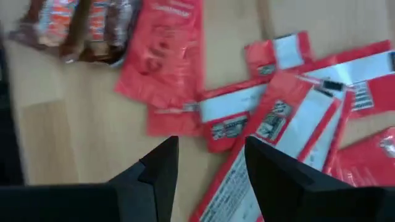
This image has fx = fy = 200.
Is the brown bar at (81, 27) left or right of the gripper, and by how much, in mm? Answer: Left 99 millimetres.
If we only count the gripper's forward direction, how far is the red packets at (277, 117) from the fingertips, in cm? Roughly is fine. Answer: 4 centimetres.
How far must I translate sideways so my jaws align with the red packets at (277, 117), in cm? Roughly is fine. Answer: Right 5 centimetres.
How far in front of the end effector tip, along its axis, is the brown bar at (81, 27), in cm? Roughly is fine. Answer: 7 centimetres.
